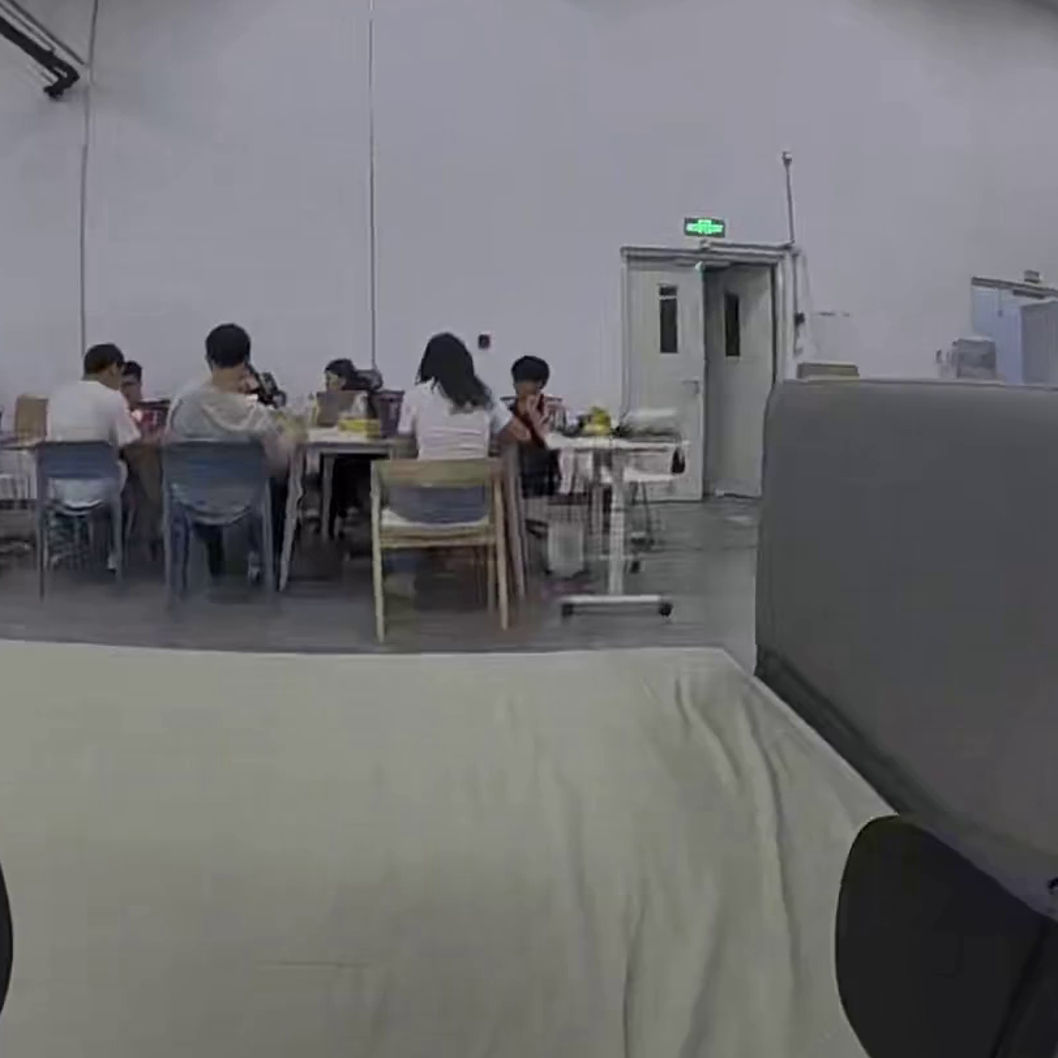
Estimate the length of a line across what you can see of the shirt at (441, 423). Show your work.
True size ≈ 40.1 cm
Endpoints: (400, 415), (497, 436)
Apparent size = √((497 - 400)² + (436 - 415)²) = 99 px
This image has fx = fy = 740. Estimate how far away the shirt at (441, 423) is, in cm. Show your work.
Depth = focal length · true size / apparent size = 740 · 40.1 / 99 = 299.7 cm
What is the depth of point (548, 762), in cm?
94.5
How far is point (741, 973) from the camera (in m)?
0.520
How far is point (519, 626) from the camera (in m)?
3.041
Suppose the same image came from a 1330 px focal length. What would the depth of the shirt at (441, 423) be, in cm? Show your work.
Depth = focal length · true size / apparent size = 1330 · 40.1 / 99 = 538.7 cm
